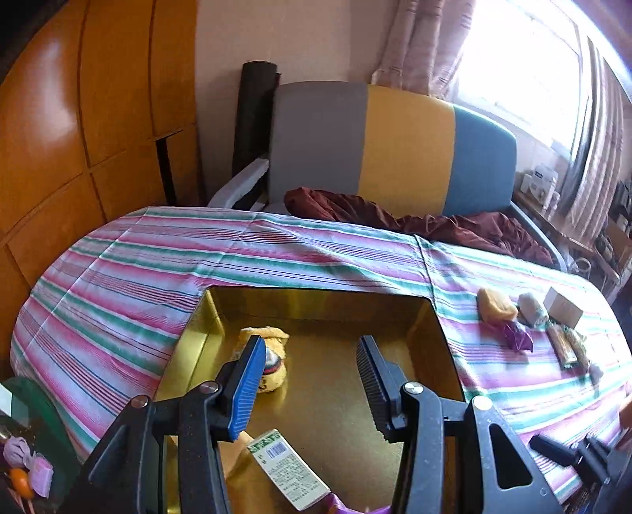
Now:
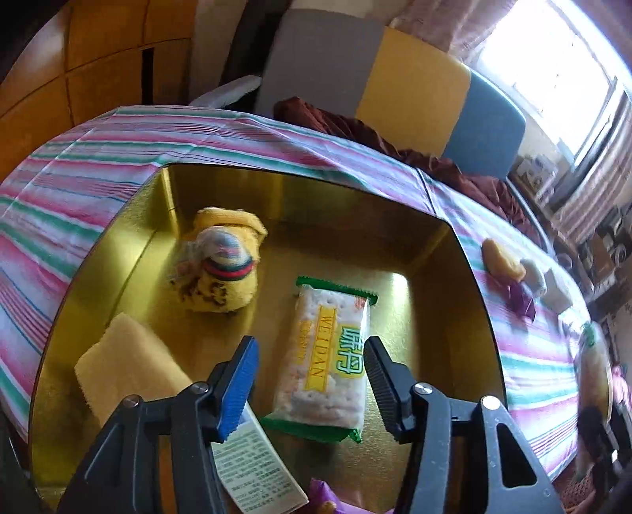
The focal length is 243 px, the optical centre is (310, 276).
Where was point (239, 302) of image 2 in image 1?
[275, 385]
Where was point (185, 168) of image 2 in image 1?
[223, 288]
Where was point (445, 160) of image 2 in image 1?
[441, 218]
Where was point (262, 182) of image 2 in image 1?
[281, 293]
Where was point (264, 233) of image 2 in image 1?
[286, 337]
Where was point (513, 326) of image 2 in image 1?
[508, 363]
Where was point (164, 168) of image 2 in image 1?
[207, 288]
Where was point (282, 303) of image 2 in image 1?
[305, 381]
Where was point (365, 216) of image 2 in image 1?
[361, 308]
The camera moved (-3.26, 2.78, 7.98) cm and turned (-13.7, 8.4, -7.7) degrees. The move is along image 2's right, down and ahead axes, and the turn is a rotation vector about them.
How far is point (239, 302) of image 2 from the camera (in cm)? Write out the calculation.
Same point in image 1: (275, 385)
Lens distortion: too large to triangulate
Estimated depth: about 14.4 cm
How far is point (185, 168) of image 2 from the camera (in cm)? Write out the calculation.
Same point in image 1: (223, 288)
Lens distortion: too large to triangulate
Estimated depth: about 17.5 cm
